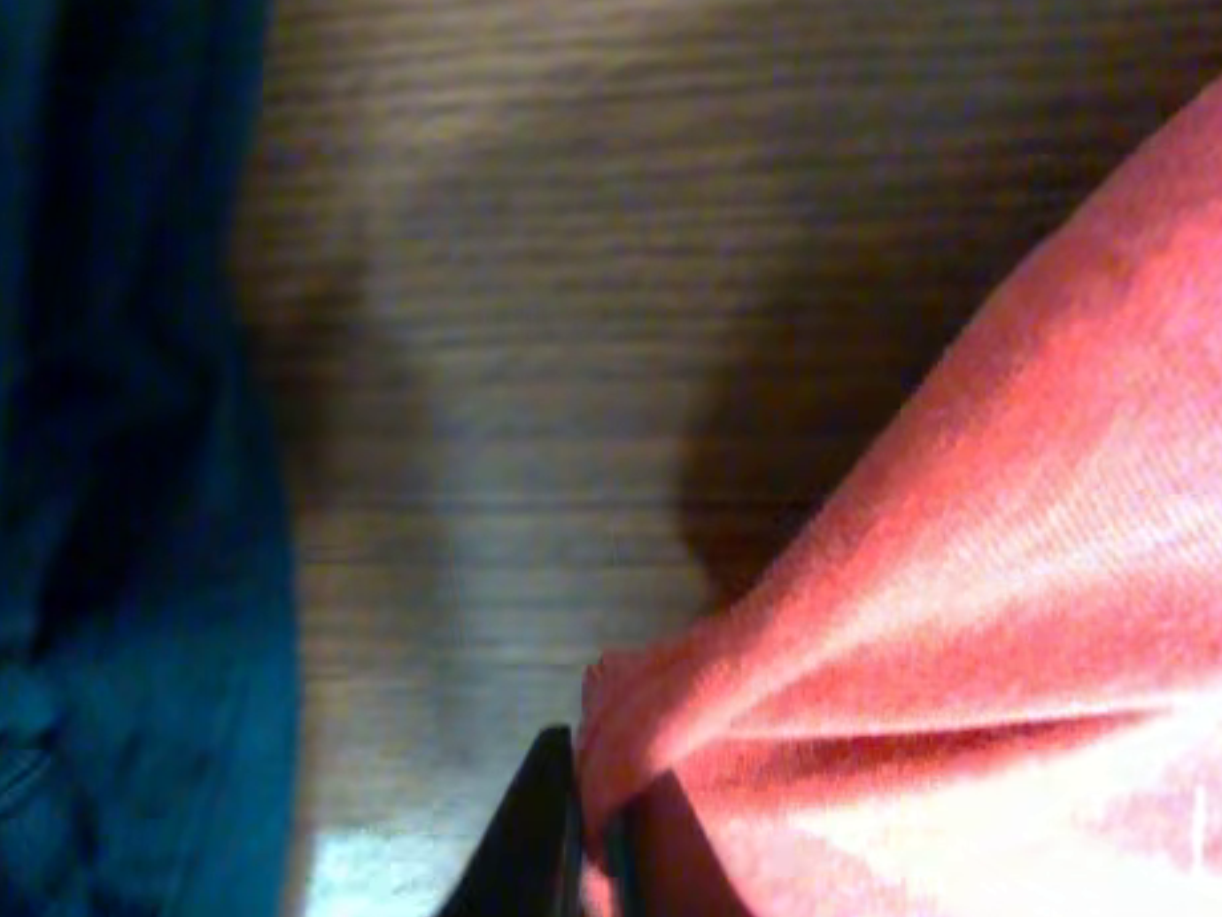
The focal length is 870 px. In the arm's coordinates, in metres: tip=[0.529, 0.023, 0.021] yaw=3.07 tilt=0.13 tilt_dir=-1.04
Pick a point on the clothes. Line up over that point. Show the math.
Clothes: pixel (1082, 516)
Going straight down, the gripper lands at: (614, 643)
Gap right in the picture ~ 0.052 m
Gap up in the picture ~ 0.028 m
Picture right, in the arm's axes = (cos(yaw), sin(yaw)) = (cos(3.07), sin(3.07)) = (-0.997, 0.072)
Picture up, in the arm's axes = (-sin(yaw), cos(yaw)) = (-0.072, -0.997)
Move = gap right * picture right + gap up * picture up = 0.052 * (-0.997, 0.072) + 0.028 * (-0.072, -0.997) = (-0.054, -0.024) m
Target = tip + move = (0.529, 0.023) + (-0.054, -0.024) = (0.475, -0.001) m
Distance to move = sqrt((-0.054)**2 + (-0.024)**2) = 0.059 m
Already lined up (within 0.02 m)? 0.059 >= 0.02, so no
